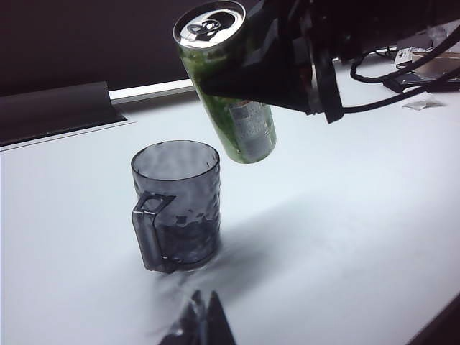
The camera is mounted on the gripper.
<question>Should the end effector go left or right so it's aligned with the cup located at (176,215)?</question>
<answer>left</answer>
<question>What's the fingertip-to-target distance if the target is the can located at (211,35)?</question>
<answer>180 millimeters</answer>
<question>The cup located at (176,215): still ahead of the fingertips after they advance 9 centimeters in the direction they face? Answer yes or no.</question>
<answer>yes</answer>
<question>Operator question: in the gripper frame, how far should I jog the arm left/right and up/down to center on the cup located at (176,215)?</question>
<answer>left 40 millimeters, then down 78 millimeters</answer>
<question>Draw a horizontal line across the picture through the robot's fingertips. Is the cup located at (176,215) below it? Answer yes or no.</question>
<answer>no</answer>
